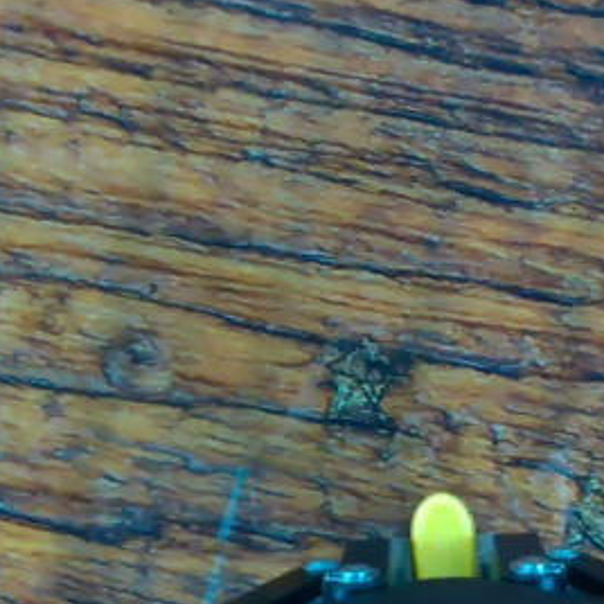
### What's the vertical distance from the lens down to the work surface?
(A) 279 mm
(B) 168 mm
A

